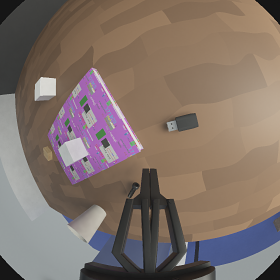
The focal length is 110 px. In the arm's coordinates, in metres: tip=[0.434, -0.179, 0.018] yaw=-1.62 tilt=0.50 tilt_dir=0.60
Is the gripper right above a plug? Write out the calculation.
Plug: pixel (183, 123)
Spot straight below the gripper: (153, 163)
Gap right in the picture: about 0.036 m
Gap up in the picture: about 0.063 m
Picture right, in the arm's axes = (cos(yaw), sin(yaw)) = (cos(-1.62), sin(-1.62)) = (-0.049, -0.999)
Picture up, in the arm's axes = (-sin(yaw), cos(yaw)) = (0.999, -0.049)
Move = gap right * picture right + gap up * picture up = 0.036 * (-0.049, -0.999) + 0.063 * (0.999, -0.049) = (0.061, -0.039) m
New position = tip + move = (0.434, -0.179) + (0.061, -0.039) = (0.495, -0.218) m
Length of the move = sqrt(0.061^2 + (-0.039)^2) = 0.072 m
Lined up (within 0.02 m)? 0.072 >= 0.02, so no
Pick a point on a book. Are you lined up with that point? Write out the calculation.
Book: pixel (93, 129)
Spot straight below the gripper: (153, 163)
Gap right in the picture: about -0.099 m
Gap up in the picture: about 0.045 m
Picture right, in the arm's axes = (cos(yaw), sin(yaw)) = (cos(-1.62), sin(-1.62)) = (-0.049, -0.999)
Picture up, in the arm's axes = (-sin(yaw), cos(yaw)) = (0.999, -0.049)
Move = gap right * picture right + gap up * picture up = -0.099 * (-0.049, -0.999) + 0.045 * (0.999, -0.049) = (0.050, 0.097) m
New position = tip + move = (0.434, -0.179) + (0.050, 0.097) = (0.484, -0.082) m
Length of the move = sqrt(0.050^2 + 0.097^2) = 0.109 m
Lined up (within 0.02 m)? 0.109 >= 0.02, so no
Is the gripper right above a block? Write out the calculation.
Block: pixel (72, 151)
Spot straight below the gripper: (153, 163)
Gap right in the picture: about -0.126 m
Gap up in the picture: about 0.012 m
Picture right, in the arm's axes = (cos(yaw), sin(yaw)) = (cos(-1.62), sin(-1.62)) = (-0.049, -0.999)
Picture up, in the arm's axes = (-sin(yaw), cos(yaw)) = (0.999, -0.049)
Move = gap right * picture right + gap up * picture up = -0.126 * (-0.049, -0.999) + 0.012 * (0.999, -0.049) = (0.018, 0.125) m
New position = tip + move = (0.434, -0.179) + (0.018, 0.125) = (0.452, -0.054) m
Length of the move = sqrt(0.018^2 + 0.125^2) = 0.126 m
Lined up (within 0.02 m)? 0.126 >= 0.02, so no
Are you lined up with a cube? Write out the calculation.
Cube: pixel (45, 89)
Spot straight below the gripper: (153, 163)
Gap right in the picture: about -0.250 m
Gap up in the picture: about 0.140 m
Picture right, in the arm's axes = (cos(yaw), sin(yaw)) = (cos(-1.62), sin(-1.62)) = (-0.049, -0.999)
Picture up, in the arm's axes = (-sin(yaw), cos(yaw)) = (0.999, -0.049)
Move = gap right * picture right + gap up * picture up = -0.250 * (-0.049, -0.999) + 0.140 * (0.999, -0.049) = (0.152, 0.243) m
New position = tip + move = (0.434, -0.179) + (0.152, 0.243) = (0.586, 0.064) m
Length of the move = sqrt(0.152^2 + 0.243^2) = 0.287 m
Lined up (within 0.02 m)? 0.287 >= 0.02, so no
